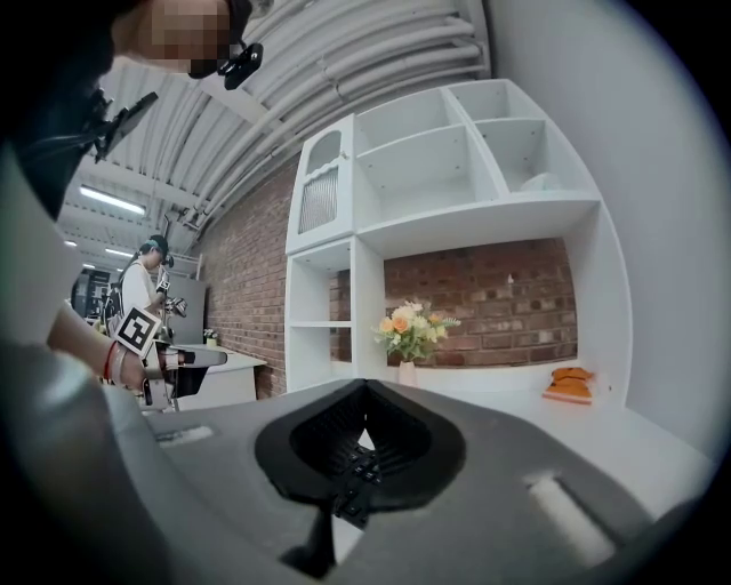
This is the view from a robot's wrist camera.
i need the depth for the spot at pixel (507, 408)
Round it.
34 centimetres.
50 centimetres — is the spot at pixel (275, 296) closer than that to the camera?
No.
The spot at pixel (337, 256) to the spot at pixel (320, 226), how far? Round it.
12 centimetres.
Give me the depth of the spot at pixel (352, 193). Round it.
49 centimetres.
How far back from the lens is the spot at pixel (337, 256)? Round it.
60 centimetres.
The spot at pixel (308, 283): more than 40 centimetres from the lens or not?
Yes.
